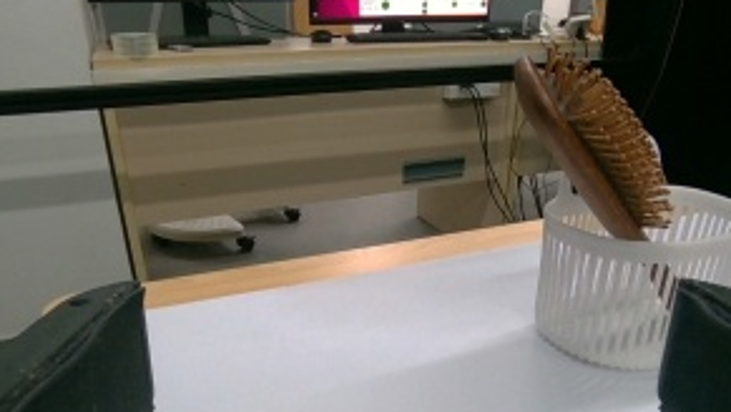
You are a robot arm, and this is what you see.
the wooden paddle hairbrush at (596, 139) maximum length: 11.0 centimetres
